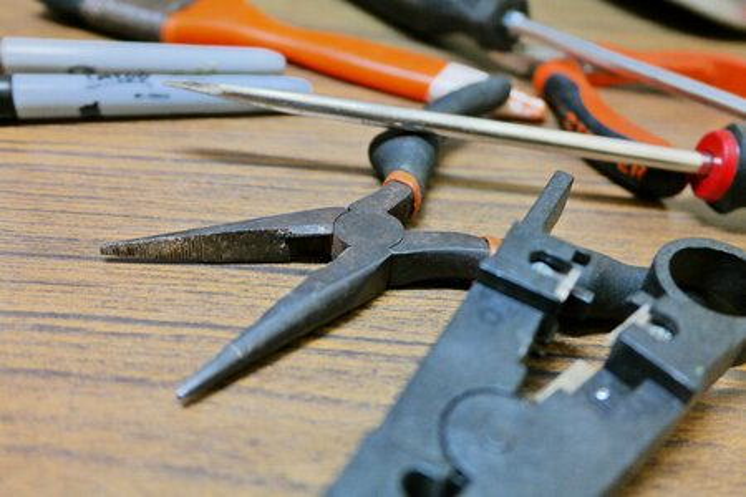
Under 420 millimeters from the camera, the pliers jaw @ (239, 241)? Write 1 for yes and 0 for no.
1
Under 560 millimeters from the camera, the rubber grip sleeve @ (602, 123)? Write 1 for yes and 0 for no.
1
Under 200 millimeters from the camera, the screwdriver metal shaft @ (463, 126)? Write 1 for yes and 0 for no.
0
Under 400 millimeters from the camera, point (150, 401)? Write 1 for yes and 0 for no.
1
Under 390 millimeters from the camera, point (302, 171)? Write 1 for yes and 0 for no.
1
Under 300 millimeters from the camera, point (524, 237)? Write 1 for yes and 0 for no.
1
